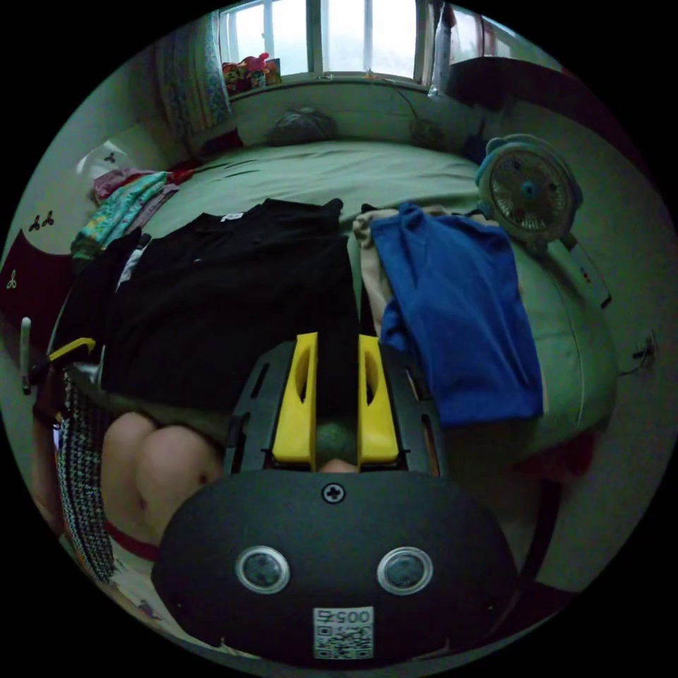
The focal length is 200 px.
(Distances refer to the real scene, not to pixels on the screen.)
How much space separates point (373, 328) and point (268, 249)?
23.1cm

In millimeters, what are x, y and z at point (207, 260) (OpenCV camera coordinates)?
(-271, -168, 326)

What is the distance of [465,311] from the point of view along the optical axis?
0.192m

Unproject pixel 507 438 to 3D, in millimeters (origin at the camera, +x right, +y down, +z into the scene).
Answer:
(237, 136, 202)

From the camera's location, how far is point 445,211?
29.0cm

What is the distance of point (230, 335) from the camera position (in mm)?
265

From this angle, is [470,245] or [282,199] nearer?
[470,245]

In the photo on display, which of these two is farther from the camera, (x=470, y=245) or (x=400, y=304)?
(x=470, y=245)

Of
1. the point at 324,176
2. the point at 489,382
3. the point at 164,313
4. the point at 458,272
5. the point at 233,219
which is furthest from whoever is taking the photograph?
the point at 324,176

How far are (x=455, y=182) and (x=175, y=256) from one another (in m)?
0.922

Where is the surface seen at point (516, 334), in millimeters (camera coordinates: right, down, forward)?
(234, -12, 203)

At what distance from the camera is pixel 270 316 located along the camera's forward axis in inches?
10.76

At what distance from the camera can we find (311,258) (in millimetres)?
297

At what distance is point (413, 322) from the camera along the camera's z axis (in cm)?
16.6

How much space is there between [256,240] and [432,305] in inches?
13.46

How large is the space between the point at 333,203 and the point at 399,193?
20.5 cm

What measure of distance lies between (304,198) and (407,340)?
45.5 cm

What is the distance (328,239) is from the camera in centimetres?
30.5

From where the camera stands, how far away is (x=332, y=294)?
0.277 m

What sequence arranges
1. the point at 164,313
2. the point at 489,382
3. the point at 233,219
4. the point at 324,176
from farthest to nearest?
the point at 324,176 → the point at 233,219 → the point at 164,313 → the point at 489,382

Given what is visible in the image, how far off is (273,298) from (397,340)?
0.632 feet

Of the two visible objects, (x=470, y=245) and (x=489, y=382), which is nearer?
(x=489, y=382)

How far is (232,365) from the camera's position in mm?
246
